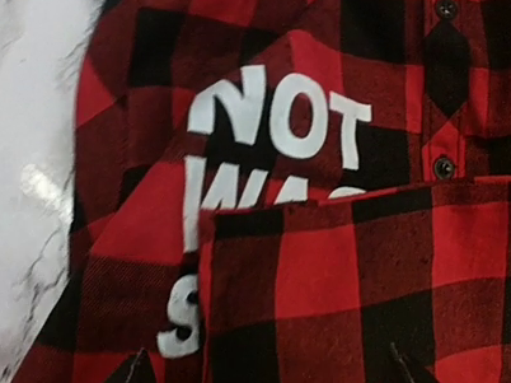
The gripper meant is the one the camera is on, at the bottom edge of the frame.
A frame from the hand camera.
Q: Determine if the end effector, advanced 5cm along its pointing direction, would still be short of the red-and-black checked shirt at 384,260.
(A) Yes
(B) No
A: A
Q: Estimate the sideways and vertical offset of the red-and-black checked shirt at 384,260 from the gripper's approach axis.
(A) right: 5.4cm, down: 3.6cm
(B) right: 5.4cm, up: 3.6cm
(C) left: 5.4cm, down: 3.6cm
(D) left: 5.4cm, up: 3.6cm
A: A
